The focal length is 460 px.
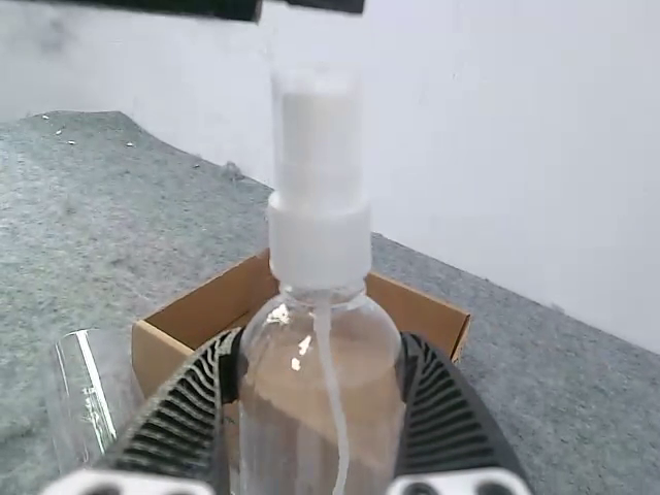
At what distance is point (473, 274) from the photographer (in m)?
0.527

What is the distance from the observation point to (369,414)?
107 millimetres

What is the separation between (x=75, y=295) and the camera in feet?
1.209

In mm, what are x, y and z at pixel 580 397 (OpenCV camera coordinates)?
(192, 119, 372)

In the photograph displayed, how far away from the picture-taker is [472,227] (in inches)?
20.15

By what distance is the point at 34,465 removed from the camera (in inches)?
9.36

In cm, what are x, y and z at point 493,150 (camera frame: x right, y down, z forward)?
(15.5, -9.9, 46.9)

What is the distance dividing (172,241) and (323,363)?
0.407 metres

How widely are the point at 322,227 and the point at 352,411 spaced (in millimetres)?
43

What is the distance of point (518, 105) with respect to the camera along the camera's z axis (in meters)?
0.443

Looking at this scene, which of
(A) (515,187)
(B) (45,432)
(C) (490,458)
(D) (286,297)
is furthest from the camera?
(A) (515,187)

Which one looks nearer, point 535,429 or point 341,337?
point 341,337

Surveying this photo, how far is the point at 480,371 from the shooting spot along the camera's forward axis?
0.379m

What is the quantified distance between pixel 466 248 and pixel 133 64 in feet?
1.770

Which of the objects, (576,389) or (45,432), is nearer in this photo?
(45,432)

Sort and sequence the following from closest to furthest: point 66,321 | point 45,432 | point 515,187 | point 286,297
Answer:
point 286,297 < point 45,432 < point 66,321 < point 515,187

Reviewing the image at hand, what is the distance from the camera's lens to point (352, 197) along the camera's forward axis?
9.6cm

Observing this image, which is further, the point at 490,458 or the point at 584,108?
the point at 584,108

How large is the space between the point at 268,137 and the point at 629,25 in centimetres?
40.3

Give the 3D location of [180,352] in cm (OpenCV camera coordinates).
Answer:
(-8.1, 5.3, 23.9)

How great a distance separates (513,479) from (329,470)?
46 millimetres

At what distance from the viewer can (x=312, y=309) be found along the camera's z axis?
0.107 meters

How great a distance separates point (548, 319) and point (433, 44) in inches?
11.50
